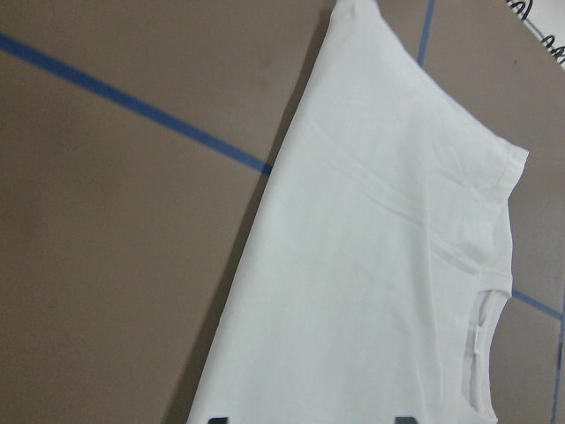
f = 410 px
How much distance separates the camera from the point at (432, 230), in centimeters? 43.5 cm, roughly.
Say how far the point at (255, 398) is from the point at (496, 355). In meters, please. approx 0.330 m
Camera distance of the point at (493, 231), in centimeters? The depth is 50.0 cm.
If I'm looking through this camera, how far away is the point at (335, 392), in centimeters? Roughly 35.2 cm.
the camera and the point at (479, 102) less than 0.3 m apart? no
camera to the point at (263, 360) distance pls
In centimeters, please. Roughly 31.4 cm from the viewpoint.
